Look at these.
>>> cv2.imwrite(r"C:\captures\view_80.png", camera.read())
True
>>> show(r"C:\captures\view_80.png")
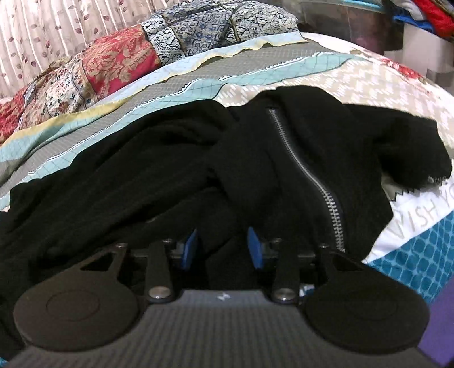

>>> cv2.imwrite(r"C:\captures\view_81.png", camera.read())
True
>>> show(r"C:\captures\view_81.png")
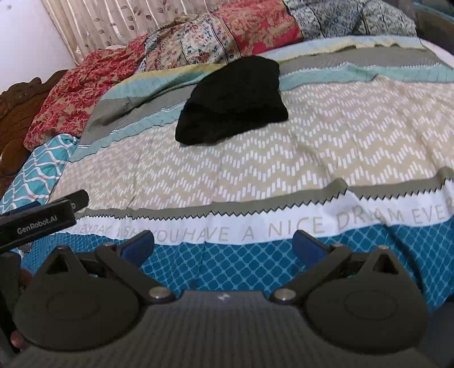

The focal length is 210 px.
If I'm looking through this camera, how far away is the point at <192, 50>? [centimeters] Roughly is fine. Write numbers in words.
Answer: sixty-one centimetres
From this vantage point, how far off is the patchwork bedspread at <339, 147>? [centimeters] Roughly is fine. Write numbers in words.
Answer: twenty-four centimetres
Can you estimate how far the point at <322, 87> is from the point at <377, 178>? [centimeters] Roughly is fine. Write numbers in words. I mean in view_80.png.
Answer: twenty-two centimetres
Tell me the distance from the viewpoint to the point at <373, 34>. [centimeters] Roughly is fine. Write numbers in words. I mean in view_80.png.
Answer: thirty-eight centimetres
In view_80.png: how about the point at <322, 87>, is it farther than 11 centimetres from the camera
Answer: yep
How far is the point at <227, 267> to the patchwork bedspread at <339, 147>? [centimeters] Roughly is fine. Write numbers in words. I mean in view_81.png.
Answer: twenty centimetres
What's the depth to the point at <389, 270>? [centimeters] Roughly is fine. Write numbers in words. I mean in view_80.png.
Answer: eleven centimetres
